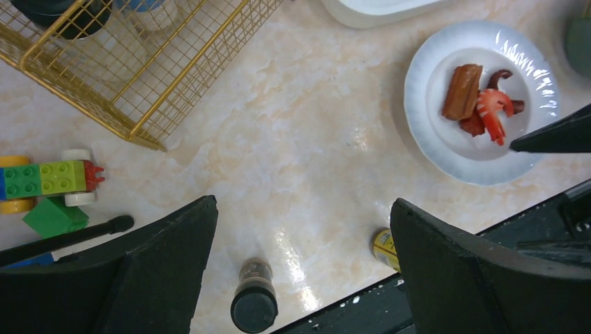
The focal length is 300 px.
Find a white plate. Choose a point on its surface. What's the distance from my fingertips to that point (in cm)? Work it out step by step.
Where the fingertips would meet: pixel (300, 206), depth ≈ 14.9 cm
White plate: pixel (440, 133), depth ≈ 39.1 cm
Forward = object depth - fingertip depth = 39.1 - 14.9 = 24.2 cm
Right of the fingertips ≈ 18.2 cm
Down from the fingertips ≈ -6.3 cm
Total distance = √(forward² + right² + down²) = √(24.2² + 18.2² + (-6.3)²) = 30.9 cm
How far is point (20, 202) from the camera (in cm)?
31.5
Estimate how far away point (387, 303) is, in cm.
38.3
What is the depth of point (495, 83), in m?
0.39
